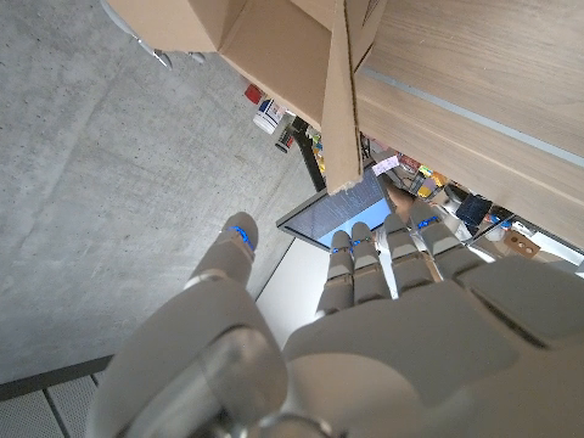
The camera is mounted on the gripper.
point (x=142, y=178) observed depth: 1172 millimeters
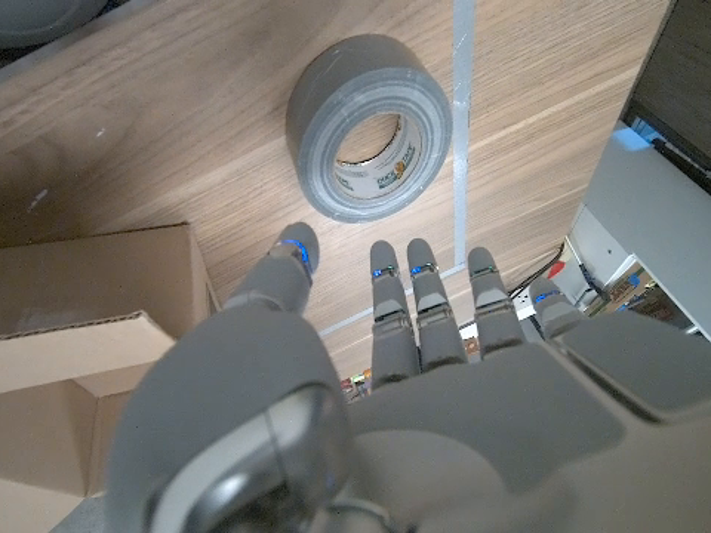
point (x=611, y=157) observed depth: 1629 millimeters
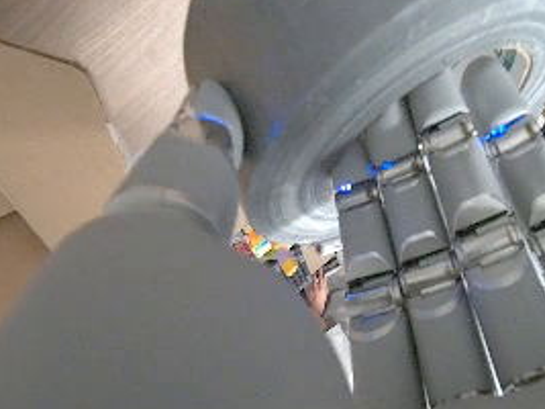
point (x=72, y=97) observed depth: 244 millimeters
